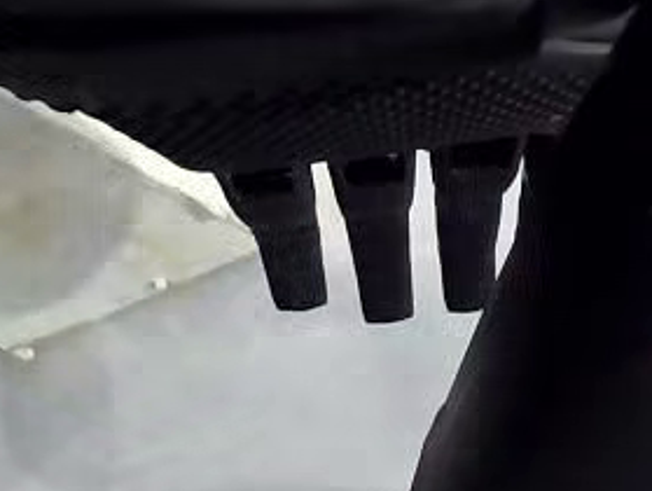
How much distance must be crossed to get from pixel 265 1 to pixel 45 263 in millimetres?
258

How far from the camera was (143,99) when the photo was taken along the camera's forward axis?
72 mm

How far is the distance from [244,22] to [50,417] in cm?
34.6

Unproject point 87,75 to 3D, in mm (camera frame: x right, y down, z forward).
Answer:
(-20, -14, 68)

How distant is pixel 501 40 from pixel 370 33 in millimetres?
11

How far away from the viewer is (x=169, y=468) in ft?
1.09

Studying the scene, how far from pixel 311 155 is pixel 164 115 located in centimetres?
1.7

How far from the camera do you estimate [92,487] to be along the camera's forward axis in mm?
347

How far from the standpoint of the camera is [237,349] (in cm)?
33.0

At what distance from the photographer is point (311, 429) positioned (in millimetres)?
307

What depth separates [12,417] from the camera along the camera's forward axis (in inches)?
14.70

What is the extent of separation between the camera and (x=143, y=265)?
32.0 cm

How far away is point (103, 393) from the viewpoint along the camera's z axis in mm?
354

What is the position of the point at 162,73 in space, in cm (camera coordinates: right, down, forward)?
(-1.4, -1.4, 6.7)

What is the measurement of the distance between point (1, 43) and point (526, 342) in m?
0.05

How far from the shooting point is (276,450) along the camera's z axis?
312 mm

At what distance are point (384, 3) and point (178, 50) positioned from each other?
18 mm

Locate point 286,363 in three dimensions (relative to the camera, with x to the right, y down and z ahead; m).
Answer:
(-0.017, 0.053, 0.319)
